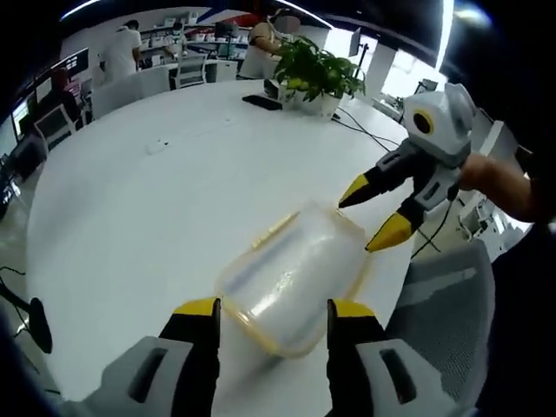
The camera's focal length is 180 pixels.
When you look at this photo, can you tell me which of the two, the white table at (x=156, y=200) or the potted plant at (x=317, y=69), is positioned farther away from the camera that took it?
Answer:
The potted plant.
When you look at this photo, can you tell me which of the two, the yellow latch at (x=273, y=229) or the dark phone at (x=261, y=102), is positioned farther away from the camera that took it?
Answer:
The dark phone.
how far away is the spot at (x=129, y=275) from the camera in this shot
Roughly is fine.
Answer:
18 centimetres.
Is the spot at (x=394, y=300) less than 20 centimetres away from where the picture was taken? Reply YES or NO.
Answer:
NO.
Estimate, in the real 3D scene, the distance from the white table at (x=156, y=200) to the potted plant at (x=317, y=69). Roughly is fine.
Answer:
68 centimetres.
